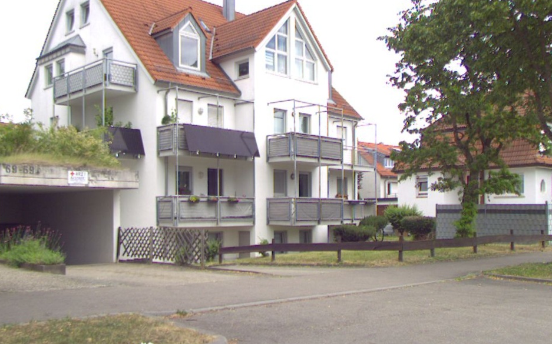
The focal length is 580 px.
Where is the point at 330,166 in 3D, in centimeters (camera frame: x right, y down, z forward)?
(278, -27, 3028)

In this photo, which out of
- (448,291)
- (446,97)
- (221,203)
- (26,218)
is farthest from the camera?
(221,203)

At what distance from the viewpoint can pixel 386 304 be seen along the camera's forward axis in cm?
956

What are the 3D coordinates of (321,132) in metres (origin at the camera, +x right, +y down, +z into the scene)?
(2.17, -1.84, 29.06)

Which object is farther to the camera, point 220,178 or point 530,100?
point 220,178

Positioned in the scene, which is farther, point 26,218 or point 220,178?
point 220,178

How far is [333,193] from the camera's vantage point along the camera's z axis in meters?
31.6

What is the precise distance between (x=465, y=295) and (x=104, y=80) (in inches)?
679

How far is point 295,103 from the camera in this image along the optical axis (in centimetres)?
2530

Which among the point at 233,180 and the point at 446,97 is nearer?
the point at 446,97

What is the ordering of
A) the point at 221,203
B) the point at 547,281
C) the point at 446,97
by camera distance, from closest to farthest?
the point at 547,281 < the point at 446,97 < the point at 221,203

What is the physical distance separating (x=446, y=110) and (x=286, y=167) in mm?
8571

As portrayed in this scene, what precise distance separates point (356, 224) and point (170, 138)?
33.8 ft

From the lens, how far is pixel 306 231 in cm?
2848

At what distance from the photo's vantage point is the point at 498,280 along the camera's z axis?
13068 millimetres

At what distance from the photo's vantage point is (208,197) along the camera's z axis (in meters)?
23.5

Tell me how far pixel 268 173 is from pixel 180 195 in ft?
16.7

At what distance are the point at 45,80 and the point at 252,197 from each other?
40.8 feet

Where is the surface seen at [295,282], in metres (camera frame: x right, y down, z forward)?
(0.37, 2.11, 11.53)

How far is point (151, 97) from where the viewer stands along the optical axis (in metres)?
23.7

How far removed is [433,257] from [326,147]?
10.7m

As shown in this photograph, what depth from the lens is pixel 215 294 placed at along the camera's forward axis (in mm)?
9610

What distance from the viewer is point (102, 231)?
1797 cm
